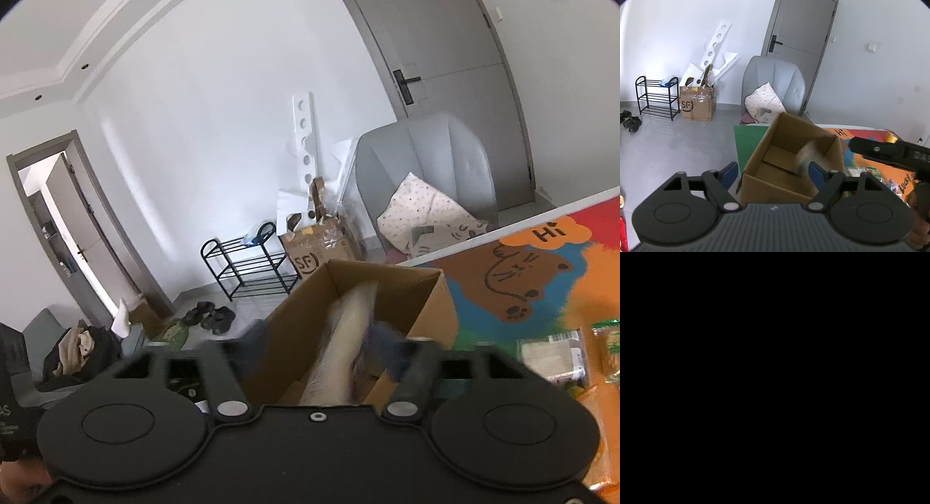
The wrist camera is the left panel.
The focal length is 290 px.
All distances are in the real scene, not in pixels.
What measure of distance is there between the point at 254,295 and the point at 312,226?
0.802 m

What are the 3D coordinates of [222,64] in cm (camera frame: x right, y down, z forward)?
(-63.2, -126.7, 154.6)

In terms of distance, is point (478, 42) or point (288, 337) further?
point (478, 42)

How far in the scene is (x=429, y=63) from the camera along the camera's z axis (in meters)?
1.366

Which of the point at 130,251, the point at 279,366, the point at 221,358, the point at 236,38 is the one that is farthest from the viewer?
the point at 130,251

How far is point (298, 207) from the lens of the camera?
1683 millimetres

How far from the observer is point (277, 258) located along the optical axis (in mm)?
1991

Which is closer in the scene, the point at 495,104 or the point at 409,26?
the point at 409,26

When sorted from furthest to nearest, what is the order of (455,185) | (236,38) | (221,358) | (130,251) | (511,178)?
(130,251) > (511,178) > (236,38) > (455,185) > (221,358)

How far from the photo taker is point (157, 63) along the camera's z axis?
1561mm

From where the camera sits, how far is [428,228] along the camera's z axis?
2.822 ft

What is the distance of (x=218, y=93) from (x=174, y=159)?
0.613 m

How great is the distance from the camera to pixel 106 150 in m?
1.952

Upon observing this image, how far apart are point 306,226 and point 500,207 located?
135.2 centimetres

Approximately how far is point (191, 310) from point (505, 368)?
2675 millimetres

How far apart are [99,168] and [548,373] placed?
3058 mm

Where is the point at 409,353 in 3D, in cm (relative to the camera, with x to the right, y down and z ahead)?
(3.1, 3.3, 9.2)

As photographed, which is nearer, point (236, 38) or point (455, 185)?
point (455, 185)

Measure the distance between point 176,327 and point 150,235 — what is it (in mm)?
850

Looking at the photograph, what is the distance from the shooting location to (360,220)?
1.911 m

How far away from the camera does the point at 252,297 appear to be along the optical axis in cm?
214.3

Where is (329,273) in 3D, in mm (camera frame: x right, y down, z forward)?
(15, 21, 356)

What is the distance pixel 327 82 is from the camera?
60.27 inches
